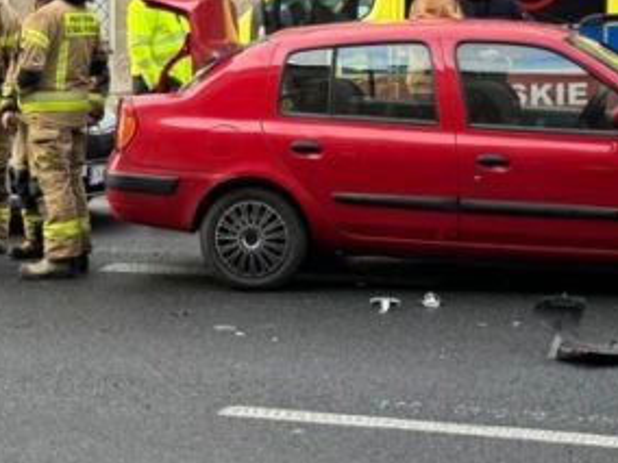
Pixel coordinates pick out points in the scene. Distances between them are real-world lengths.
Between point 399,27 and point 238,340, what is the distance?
7.39ft

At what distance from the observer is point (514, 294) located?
9538 mm

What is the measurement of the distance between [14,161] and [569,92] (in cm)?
363

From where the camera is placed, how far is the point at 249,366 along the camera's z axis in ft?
25.2

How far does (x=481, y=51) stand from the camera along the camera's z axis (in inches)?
372

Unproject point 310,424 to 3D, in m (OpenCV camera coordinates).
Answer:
(0.00, 0.71, 6.54)

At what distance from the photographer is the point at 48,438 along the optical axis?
633 centimetres

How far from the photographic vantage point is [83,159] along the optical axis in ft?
34.9

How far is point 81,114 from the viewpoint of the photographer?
33.7ft

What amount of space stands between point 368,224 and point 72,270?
75.0 inches

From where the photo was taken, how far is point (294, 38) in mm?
9910

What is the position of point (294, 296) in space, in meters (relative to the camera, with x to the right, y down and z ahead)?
(-0.08, 0.35, 9.57)

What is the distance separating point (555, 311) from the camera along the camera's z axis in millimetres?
8319

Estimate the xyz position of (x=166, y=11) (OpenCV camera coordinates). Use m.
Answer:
(-1.09, -1.67, 13.47)

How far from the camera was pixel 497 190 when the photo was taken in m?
9.31
